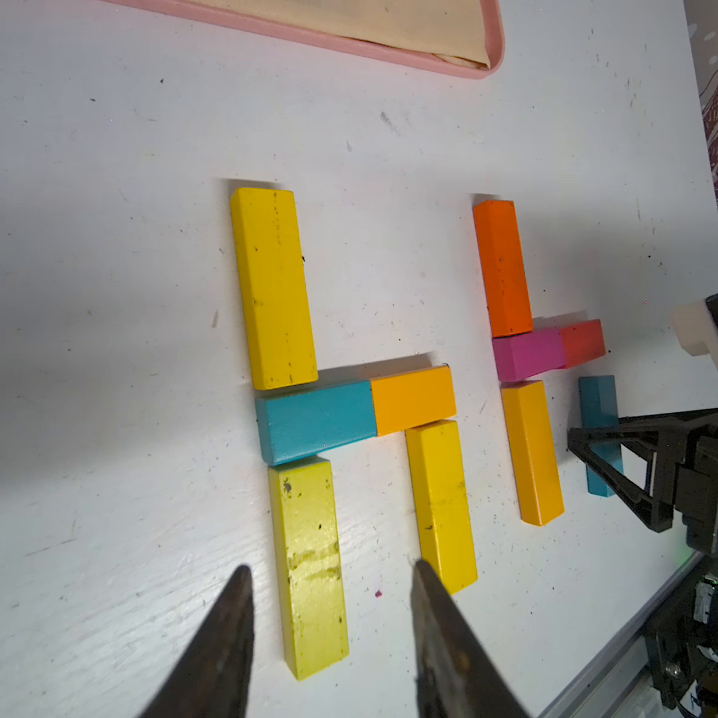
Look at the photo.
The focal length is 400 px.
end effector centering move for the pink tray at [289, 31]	left by 21 mm; up by 134 mm
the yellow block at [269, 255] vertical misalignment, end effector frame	up by 39 mm
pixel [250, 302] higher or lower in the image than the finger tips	higher
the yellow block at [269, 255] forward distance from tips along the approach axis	129 mm
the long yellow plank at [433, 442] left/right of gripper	right
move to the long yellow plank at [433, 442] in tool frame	right by 61 mm; down by 62 mm; forward by 124 mm
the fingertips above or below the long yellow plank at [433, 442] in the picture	below
